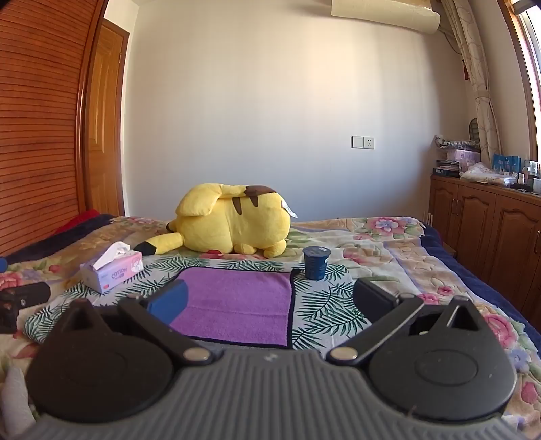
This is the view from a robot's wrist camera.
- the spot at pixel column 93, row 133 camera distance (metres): 1.4
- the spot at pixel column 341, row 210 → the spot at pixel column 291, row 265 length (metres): 1.2
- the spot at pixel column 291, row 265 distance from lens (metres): 0.7
